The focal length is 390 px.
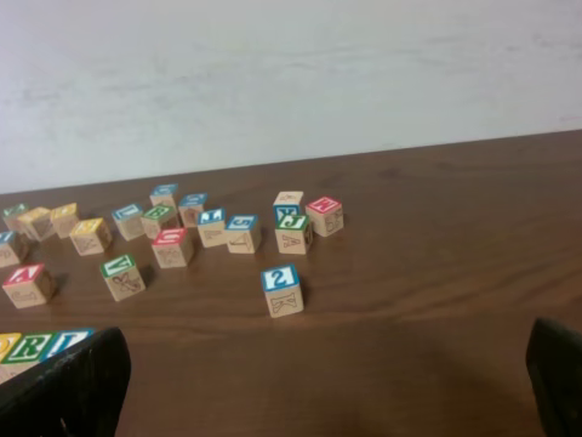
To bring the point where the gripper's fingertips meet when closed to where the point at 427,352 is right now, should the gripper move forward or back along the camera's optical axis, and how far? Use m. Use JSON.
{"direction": "forward", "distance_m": 0.189}

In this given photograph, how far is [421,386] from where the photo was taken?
26.1cm

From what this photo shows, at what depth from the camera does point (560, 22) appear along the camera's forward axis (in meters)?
0.515

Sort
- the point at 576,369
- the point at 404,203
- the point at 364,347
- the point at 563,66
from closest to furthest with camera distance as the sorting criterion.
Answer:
1. the point at 576,369
2. the point at 364,347
3. the point at 404,203
4. the point at 563,66

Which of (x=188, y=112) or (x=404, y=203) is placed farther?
(x=188, y=112)

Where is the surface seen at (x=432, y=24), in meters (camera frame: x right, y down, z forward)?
(0.195, -0.267, 0.525)

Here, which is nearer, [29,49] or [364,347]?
[364,347]

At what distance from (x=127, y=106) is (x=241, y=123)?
0.550 ft

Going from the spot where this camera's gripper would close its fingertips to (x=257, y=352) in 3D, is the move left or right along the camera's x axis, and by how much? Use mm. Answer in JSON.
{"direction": "left", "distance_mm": 32}

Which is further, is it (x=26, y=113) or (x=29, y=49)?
(x=26, y=113)

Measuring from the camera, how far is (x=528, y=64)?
21.37 inches

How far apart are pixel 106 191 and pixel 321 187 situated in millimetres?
342

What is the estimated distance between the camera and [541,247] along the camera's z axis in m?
0.362

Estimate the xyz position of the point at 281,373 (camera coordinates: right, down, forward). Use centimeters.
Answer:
(-0.6, 11.4, 29.1)

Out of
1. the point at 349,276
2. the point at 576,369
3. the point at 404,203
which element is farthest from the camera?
the point at 404,203

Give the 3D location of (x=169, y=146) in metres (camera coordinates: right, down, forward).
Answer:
(-0.187, -0.112, 0.624)

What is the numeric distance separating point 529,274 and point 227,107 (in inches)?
17.80

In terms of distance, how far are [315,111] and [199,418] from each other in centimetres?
44.5

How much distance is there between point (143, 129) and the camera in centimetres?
61.2

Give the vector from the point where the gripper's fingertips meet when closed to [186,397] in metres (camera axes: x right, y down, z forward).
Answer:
(-0.081, 0.093, 0.192)

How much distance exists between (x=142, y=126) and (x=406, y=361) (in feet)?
1.678

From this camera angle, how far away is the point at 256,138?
2.007 ft

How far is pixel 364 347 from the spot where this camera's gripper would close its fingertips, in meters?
0.218

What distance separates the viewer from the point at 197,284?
0.395m

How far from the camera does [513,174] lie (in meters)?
0.489

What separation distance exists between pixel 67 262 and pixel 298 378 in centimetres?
32.3

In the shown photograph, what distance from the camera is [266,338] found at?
32.2 centimetres
